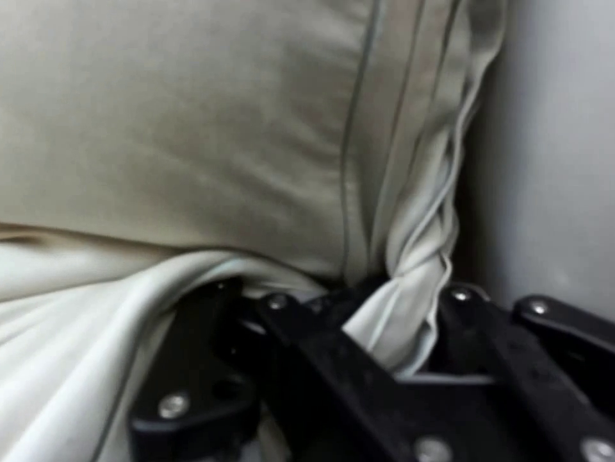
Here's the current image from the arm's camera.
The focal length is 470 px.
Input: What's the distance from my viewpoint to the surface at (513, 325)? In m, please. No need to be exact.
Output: 0.11
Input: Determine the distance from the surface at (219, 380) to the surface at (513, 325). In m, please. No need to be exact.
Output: 0.07
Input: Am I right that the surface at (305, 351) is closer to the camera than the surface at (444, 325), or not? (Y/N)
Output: Y
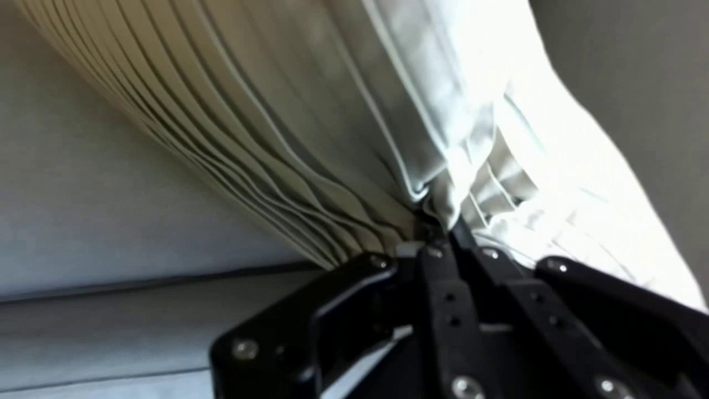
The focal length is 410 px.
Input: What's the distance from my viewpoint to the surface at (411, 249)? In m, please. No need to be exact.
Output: 0.14
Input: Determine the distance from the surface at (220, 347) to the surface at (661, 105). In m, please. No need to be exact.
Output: 0.43
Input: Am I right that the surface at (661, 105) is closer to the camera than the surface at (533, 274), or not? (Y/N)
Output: N
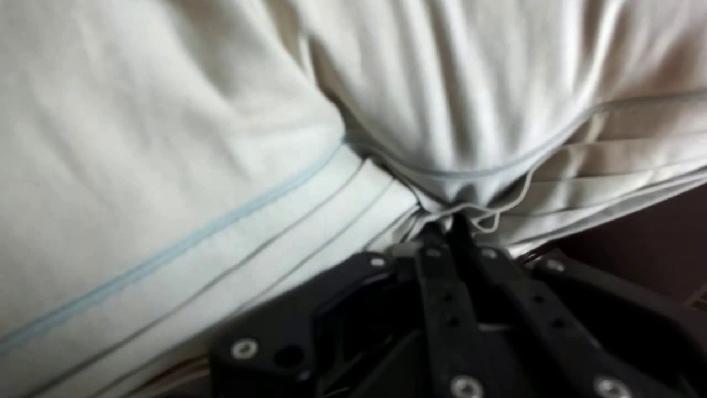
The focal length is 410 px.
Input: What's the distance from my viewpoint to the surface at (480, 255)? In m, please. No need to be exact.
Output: 0.13
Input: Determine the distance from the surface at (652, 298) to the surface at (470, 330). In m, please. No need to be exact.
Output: 0.06
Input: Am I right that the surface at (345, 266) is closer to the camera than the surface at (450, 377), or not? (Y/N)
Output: N
